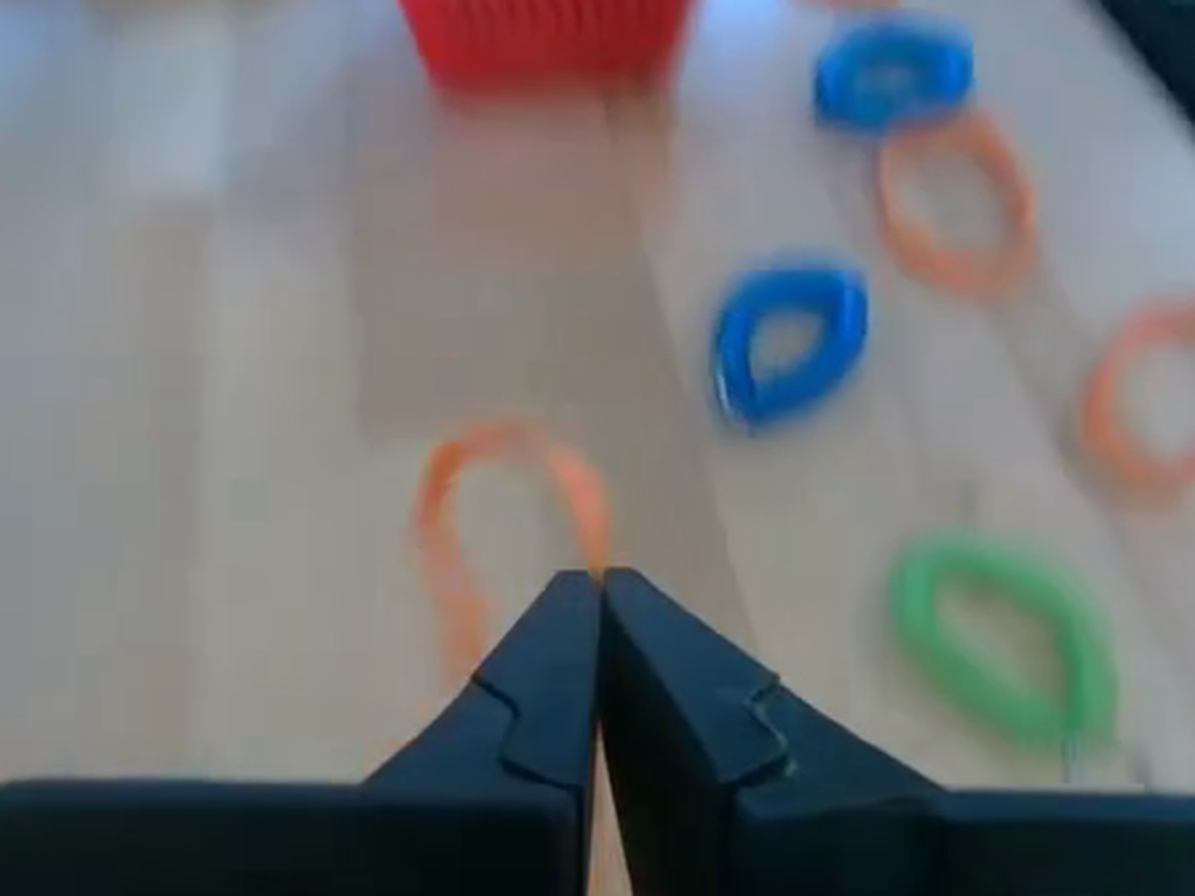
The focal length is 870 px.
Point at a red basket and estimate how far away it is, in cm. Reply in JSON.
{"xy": [511, 25], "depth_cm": 29.0}
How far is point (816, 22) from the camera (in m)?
0.33
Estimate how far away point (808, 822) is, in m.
0.05
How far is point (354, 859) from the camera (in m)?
0.04
